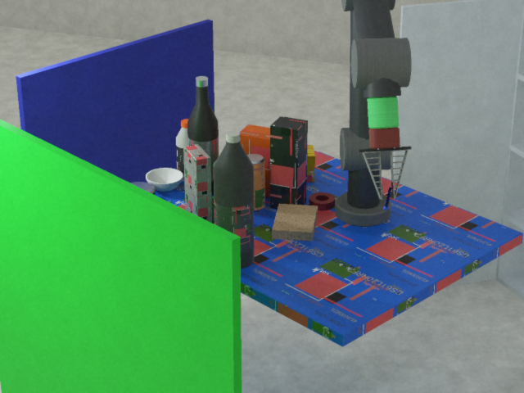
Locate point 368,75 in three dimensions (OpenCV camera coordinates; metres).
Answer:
(0.220, -0.248, 2.482)

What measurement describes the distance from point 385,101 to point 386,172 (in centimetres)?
232.6

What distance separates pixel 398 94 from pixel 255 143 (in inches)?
21.68

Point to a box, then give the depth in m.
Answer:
[295,222], 2.840 m

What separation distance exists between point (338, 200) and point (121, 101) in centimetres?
72.6

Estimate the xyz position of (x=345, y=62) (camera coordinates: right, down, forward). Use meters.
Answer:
(0.408, -0.657, 5.924)

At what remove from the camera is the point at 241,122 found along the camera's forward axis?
527.2 centimetres

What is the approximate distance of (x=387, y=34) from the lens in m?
2.541

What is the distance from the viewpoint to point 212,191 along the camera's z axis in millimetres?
3016

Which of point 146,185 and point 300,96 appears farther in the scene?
point 300,96

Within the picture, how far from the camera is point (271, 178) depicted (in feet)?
9.593

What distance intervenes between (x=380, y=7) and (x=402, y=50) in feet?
0.569

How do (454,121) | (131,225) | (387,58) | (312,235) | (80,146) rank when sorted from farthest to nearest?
(454,121) → (80,146) → (312,235) → (387,58) → (131,225)

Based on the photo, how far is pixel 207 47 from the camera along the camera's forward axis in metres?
3.449

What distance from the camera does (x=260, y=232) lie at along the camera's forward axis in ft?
9.342

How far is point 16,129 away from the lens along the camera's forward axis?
8.315ft

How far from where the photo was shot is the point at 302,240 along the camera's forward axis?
9.213 feet

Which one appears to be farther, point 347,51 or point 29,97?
point 347,51
